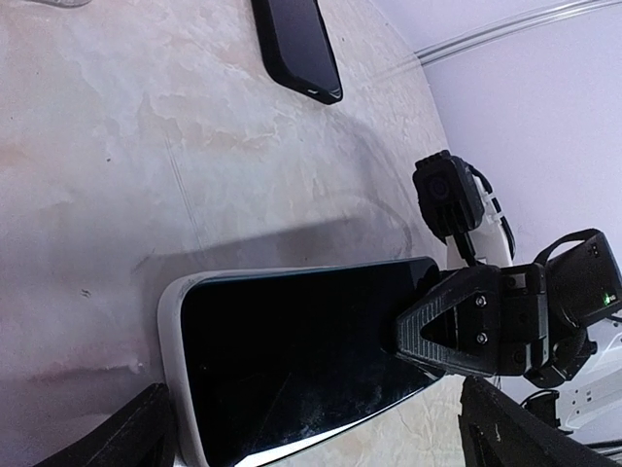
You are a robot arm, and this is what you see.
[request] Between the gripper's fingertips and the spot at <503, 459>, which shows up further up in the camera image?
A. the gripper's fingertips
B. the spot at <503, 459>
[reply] A
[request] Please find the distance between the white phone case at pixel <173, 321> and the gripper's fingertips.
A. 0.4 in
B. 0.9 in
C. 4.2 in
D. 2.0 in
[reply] D
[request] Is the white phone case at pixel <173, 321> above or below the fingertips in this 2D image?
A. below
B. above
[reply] B
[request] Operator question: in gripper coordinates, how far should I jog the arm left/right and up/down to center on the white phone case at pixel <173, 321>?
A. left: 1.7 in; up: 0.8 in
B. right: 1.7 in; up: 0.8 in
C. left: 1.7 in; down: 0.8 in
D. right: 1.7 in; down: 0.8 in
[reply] A
